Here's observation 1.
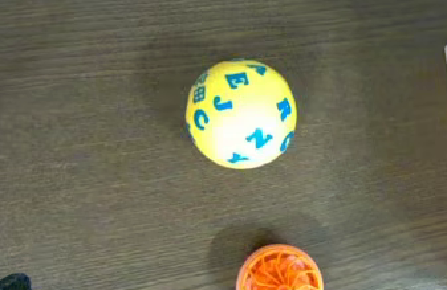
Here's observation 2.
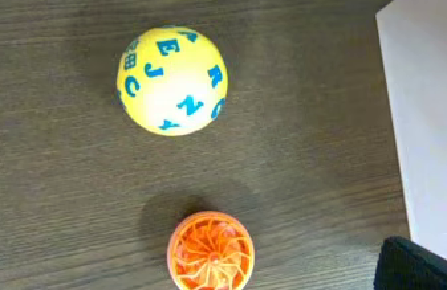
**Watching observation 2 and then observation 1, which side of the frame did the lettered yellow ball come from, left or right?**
left

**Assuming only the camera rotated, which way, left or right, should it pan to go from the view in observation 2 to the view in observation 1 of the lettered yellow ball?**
left

